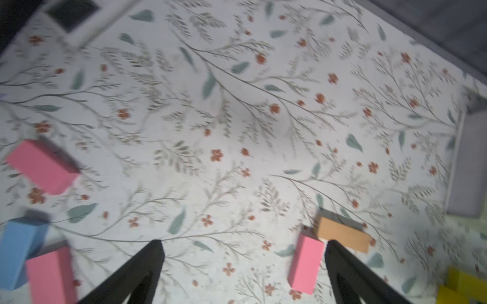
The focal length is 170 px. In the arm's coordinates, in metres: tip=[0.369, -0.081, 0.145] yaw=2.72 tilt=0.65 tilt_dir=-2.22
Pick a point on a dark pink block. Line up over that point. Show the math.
Dark pink block: pixel (308, 254)
Where the gripper would land: (226, 209)
Gap right in the picture: about 0.102 m
Gap up in the picture: about -0.052 m
Picture right, in the arm's axes = (cos(yaw), sin(yaw)) = (cos(2.72), sin(2.72)) = (-0.912, 0.409)
Picture up, in the arm's axes = (-sin(yaw), cos(yaw)) = (-0.409, -0.912)
Move = gap right * picture right + gap up * picture up = 0.102 * (-0.912, 0.409) + (-0.052) * (-0.409, -0.912) = (-0.072, 0.089) m
New position = tip + move = (0.369, -0.081) + (-0.072, 0.089) = (0.297, 0.008) m
Distance to move = sqrt((-0.072)^2 + 0.089^2) = 0.114 m
Lined up before moving (within 0.02 m)? 0.114 >= 0.02, so no
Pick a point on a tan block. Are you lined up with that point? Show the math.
Tan block: pixel (354, 239)
Where the gripper would land: (226, 209)
Gap right in the picture: about 0.168 m
Gap up in the picture: about -0.037 m
Picture right, in the arm's axes = (cos(yaw), sin(yaw)) = (cos(2.72), sin(2.72)) = (-0.912, 0.409)
Picture up, in the arm's axes = (-sin(yaw), cos(yaw)) = (-0.409, -0.912)
Move = gap right * picture right + gap up * picture up = 0.168 * (-0.912, 0.409) + (-0.037) * (-0.409, -0.912) = (-0.138, 0.102) m
New position = tip + move = (0.369, -0.081) + (-0.138, 0.102) = (0.231, 0.021) m
Distance to move = sqrt((-0.138)^2 + 0.102^2) = 0.172 m
Lined up (within 0.02 m)? 0.172 >= 0.02, so no
